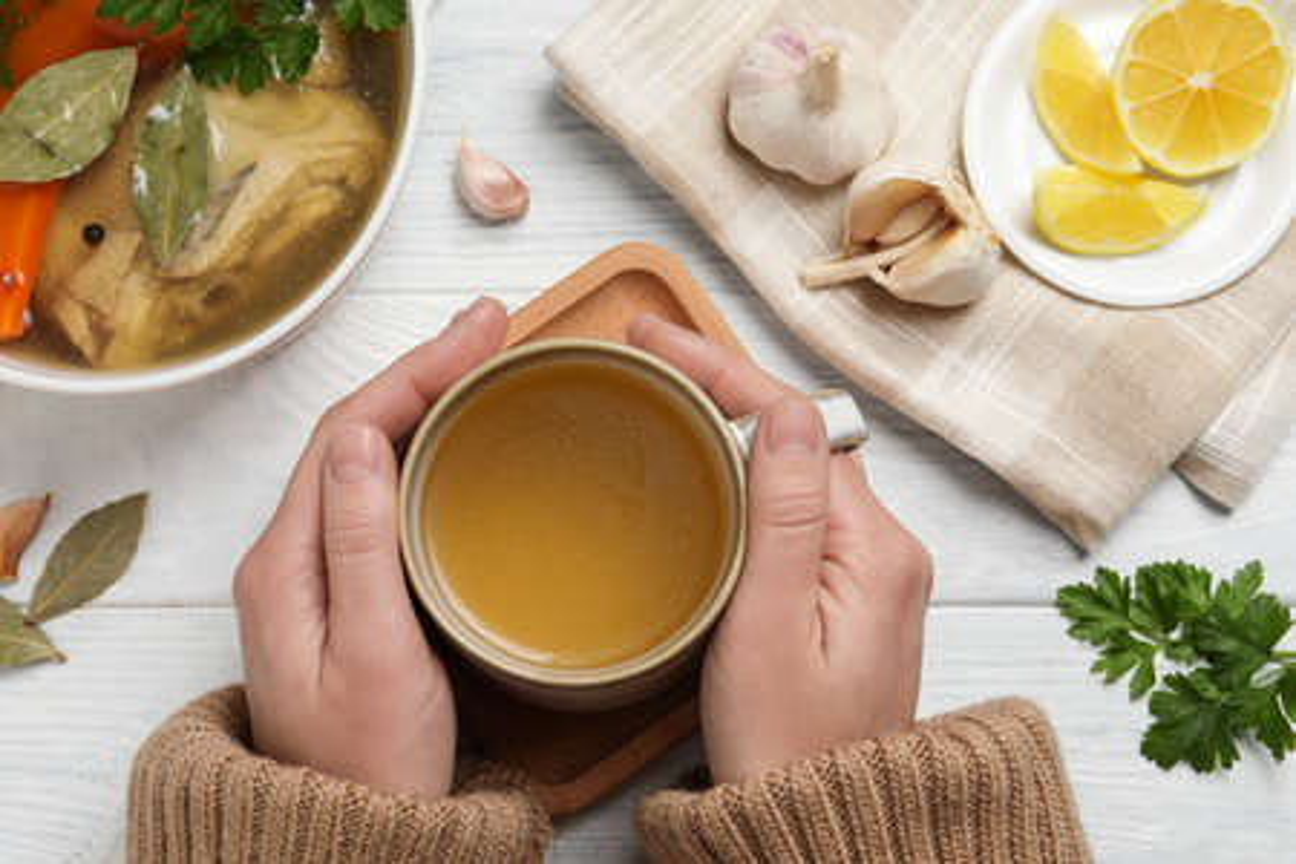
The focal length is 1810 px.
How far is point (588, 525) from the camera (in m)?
0.487
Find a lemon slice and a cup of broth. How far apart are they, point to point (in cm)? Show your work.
Lemon slice: pixel (1110, 211), depth ≈ 59.7 cm
Cup of broth: pixel (580, 519), depth ≈ 48.7 cm
Offset in the image plane ≈ 19.6 cm
Depth offset = 59.7 - 48.7 = 11.0 cm
Total distance = sqrt(offset in the image plane^2 + depth offset^2) = sqrt(19.6^2 + 11.0^2) = 22.5 cm
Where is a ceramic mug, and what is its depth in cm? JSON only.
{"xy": [707, 612], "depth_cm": 47.0}
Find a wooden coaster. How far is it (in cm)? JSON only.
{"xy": [669, 715], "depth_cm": 55.9}
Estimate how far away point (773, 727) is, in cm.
49.2
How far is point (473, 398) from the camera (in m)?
0.479
